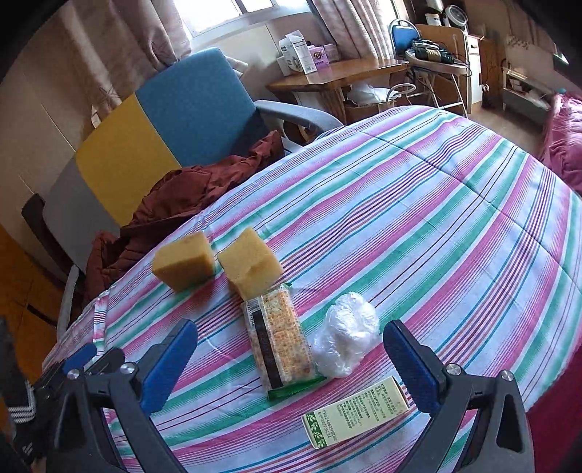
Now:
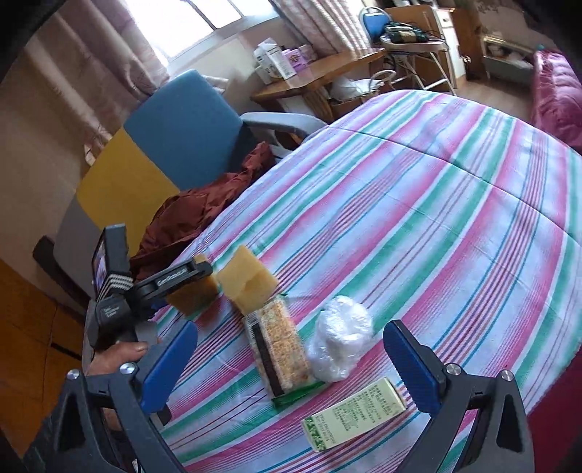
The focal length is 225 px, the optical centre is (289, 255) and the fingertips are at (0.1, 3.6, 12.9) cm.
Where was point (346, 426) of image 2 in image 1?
[349, 423]
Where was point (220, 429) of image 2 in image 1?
[204, 418]
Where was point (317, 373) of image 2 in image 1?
[321, 367]
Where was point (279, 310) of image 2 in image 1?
[283, 300]
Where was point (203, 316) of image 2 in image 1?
[196, 295]
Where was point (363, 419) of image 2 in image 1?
[368, 417]
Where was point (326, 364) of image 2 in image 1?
[332, 359]
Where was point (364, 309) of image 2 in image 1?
[372, 308]
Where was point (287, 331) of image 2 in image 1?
[290, 321]
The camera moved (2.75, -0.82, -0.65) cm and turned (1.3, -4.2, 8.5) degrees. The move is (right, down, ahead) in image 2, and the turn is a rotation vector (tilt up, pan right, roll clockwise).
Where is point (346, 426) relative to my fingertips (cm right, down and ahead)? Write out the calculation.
Match in image 1: (349, 423)
Lens distortion: too large to triangulate
Depth: about 11.8 cm
Right of the camera: about 3.9 cm
Down from the camera: about 11.9 cm
Offset = (right, down, depth) - fingertips = (3.9, 11.9, 11.8) - (0.1, 3.6, 12.9) = (3.8, 8.3, -1.1) cm
Would the fingertips close on that exact spot? no
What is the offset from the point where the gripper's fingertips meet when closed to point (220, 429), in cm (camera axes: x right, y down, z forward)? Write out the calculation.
Match in image 1: (204, 418)
Lens distortion: too large to triangulate
Depth: about 18.6 cm
Right of the camera: about -7.7 cm
Down from the camera: about 19.4 cm
Offset = (right, down, depth) - fingertips = (-7.7, 19.4, 18.6) - (0.1, 3.6, 12.9) = (-7.8, 15.8, 5.7) cm
Would the fingertips close on that exact spot? no
